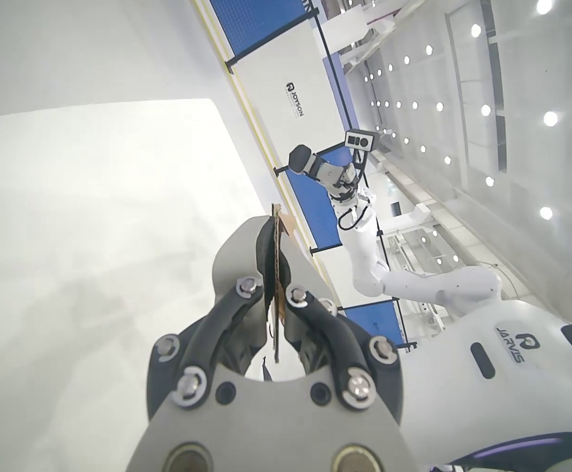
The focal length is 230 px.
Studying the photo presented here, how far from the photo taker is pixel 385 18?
405.8 cm

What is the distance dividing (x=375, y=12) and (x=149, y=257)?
232.88 inches

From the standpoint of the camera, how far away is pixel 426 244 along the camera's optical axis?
5890 millimetres

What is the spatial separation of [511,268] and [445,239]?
145.9 cm

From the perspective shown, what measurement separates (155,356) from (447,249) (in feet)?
22.320

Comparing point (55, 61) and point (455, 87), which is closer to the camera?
point (55, 61)

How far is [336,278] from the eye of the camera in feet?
13.772

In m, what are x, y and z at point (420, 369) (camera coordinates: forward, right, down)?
(0.473, 0.288, 0.286)

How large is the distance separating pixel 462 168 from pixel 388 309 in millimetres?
3530

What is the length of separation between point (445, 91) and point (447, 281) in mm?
5759

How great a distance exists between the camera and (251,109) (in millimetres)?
2900

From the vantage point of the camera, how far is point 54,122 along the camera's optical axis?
231 mm

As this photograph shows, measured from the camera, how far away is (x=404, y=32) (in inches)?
190.16

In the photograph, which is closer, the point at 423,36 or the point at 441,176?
the point at 423,36

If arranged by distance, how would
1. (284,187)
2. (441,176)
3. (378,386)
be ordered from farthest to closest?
1. (441,176)
2. (284,187)
3. (378,386)

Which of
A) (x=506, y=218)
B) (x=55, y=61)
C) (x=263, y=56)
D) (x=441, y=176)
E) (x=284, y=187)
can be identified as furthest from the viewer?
(x=441, y=176)

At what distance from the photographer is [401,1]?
12.564 ft

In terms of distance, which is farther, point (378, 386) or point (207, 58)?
point (207, 58)

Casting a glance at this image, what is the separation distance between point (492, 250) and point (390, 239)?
212.0 centimetres

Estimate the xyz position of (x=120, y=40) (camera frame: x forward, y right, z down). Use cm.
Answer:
(117.0, -97.0, -115.2)

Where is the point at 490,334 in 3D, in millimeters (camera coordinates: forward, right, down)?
(401, 377, 181)

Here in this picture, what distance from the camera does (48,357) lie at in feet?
0.586

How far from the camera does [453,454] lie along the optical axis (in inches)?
14.57
